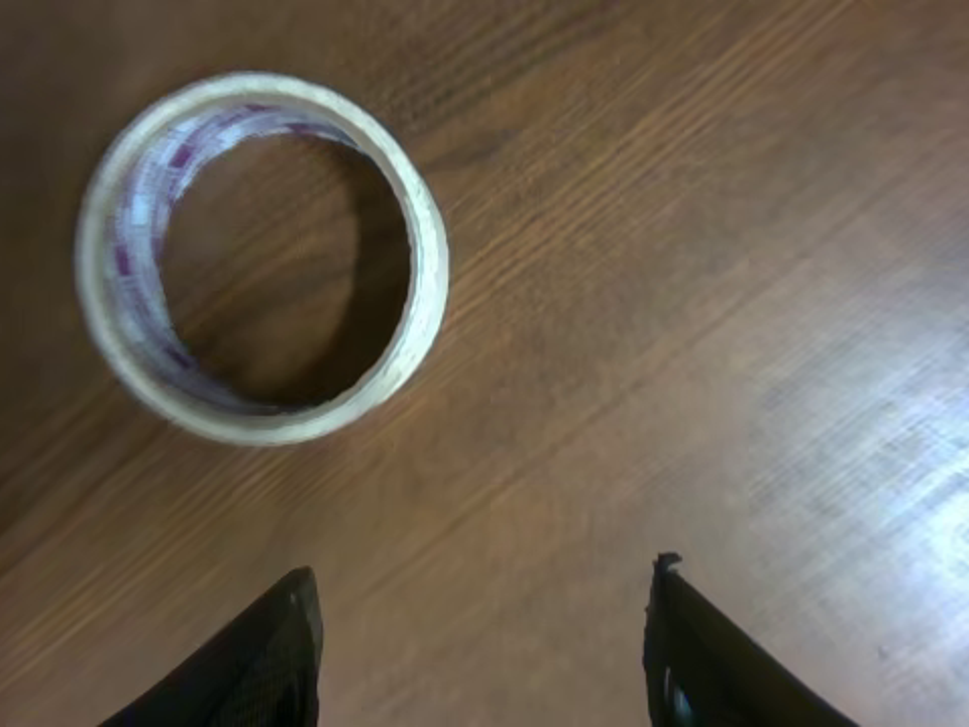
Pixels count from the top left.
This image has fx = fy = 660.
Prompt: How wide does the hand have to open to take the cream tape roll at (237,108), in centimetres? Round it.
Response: about 9 centimetres

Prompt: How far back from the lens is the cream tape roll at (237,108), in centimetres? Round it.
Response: about 16 centimetres

